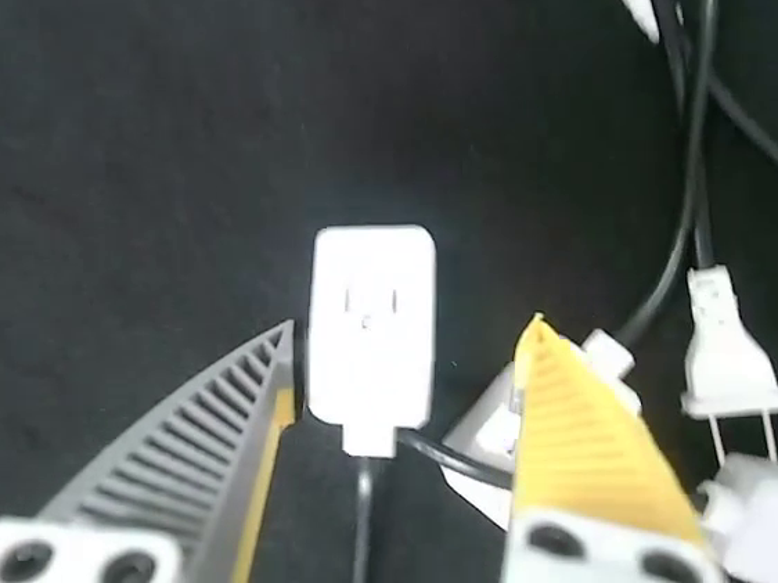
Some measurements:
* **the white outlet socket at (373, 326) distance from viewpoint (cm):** 11.9
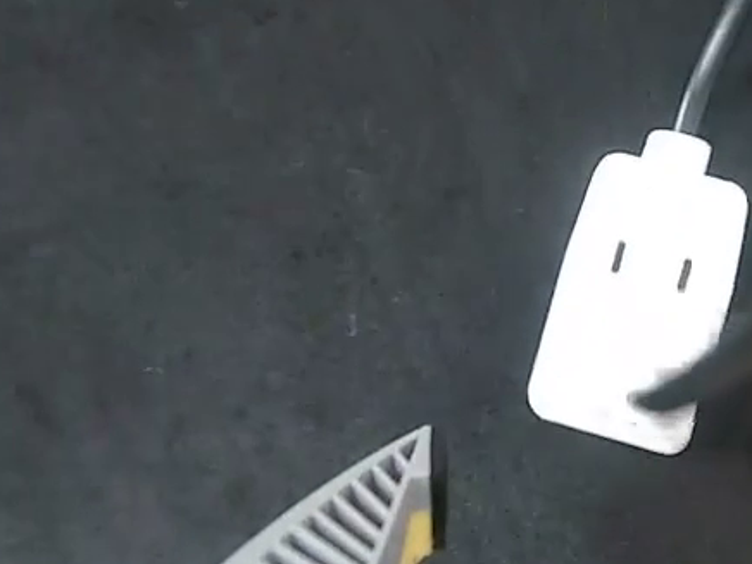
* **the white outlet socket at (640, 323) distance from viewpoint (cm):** 13.4
